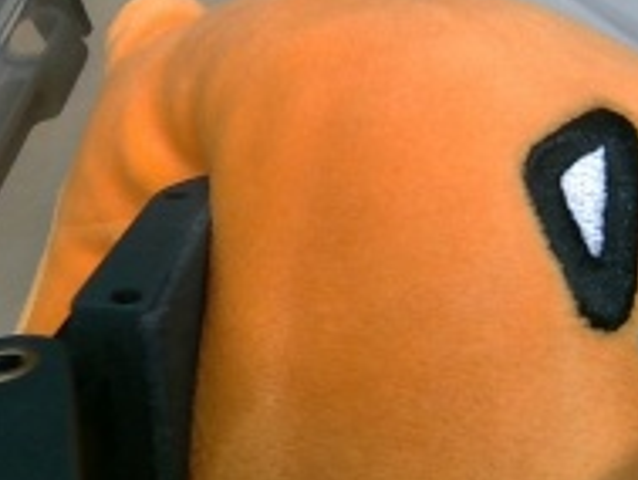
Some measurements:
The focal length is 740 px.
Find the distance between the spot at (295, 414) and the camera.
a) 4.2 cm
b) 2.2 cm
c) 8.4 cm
c) 8.4 cm
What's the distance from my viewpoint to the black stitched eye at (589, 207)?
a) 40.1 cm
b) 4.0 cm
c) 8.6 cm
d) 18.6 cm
c) 8.6 cm
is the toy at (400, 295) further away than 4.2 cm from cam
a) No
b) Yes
b) Yes
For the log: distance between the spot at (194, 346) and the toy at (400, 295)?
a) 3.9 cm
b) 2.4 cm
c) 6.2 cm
b) 2.4 cm
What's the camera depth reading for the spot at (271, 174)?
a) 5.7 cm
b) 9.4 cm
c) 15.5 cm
b) 9.4 cm
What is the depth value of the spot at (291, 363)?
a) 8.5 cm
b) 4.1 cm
a) 8.5 cm
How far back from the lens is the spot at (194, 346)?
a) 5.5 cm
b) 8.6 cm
b) 8.6 cm
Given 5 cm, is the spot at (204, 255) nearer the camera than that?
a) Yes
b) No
b) No
